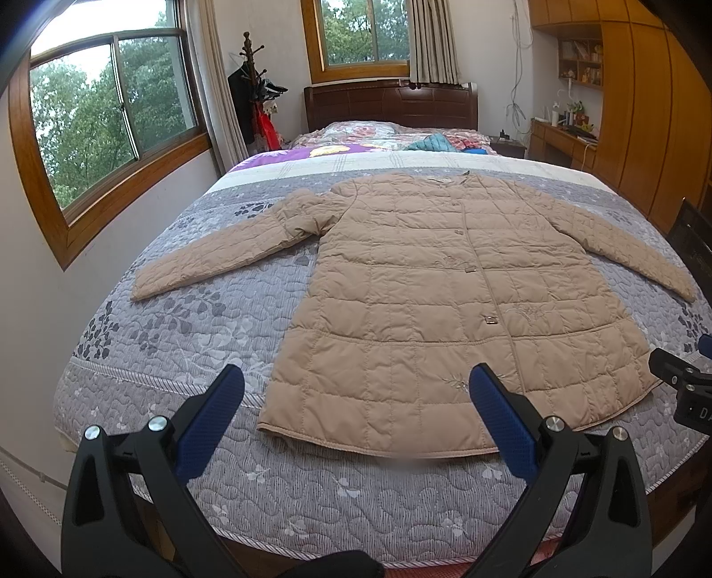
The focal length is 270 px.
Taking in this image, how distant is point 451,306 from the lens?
30.3 centimetres

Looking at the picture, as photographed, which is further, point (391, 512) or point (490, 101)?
point (490, 101)

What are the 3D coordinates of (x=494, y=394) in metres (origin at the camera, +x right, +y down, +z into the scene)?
(0.050, 0.038, 0.087)

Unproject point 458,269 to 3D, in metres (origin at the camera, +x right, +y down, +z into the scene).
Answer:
(0.131, -0.030, 0.345)

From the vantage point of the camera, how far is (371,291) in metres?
0.330

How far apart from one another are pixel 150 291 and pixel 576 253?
76.4 cm

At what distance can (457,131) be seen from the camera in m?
2.223

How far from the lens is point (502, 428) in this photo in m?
0.078

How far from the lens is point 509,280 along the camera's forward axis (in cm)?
31.9

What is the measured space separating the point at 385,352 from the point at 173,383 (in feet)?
0.906

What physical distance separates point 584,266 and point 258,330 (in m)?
0.499

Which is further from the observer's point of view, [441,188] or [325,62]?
[325,62]

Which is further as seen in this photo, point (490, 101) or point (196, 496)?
point (490, 101)

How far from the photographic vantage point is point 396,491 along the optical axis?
18.3cm

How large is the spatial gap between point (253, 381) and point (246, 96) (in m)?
2.555

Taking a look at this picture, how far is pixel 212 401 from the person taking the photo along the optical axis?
0.268ft

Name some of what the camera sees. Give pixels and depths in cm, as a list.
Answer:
- tan quilted coat (450, 307): 30.1 cm

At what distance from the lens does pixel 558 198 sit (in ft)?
1.768
